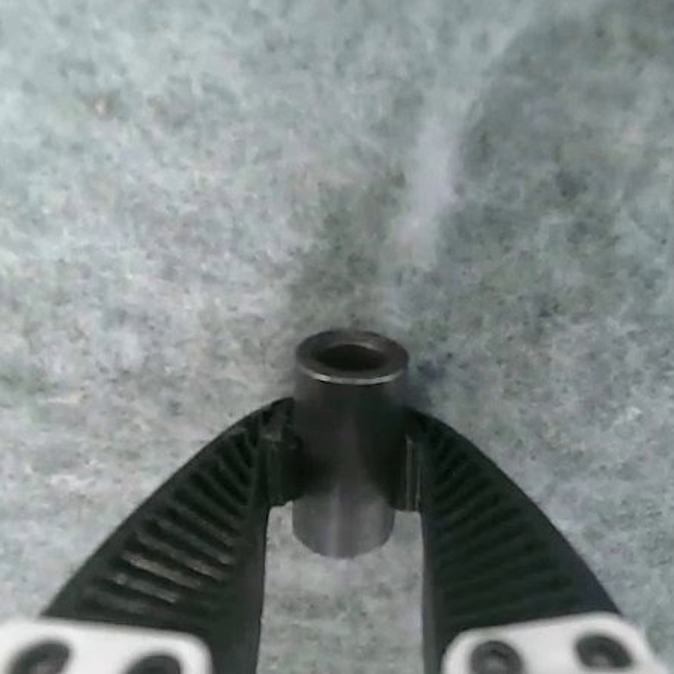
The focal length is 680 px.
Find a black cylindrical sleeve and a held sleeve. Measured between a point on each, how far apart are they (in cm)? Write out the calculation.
Black cylindrical sleeve: pixel (346, 373), depth ≈ 10.6 cm
Held sleeve: pixel (348, 449), depth ≈ 10.9 cm
Difference in the image plane ≈ 1.2 cm
Depth difference = 10.9 − 10.6 = 0.3 cm
Straight-line distance = √(difference in the image plane² + depth difference²) = √(1.2² + 0.3²) = 1.2 cm
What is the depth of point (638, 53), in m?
0.103
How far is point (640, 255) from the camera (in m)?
0.114
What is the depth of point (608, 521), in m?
0.134
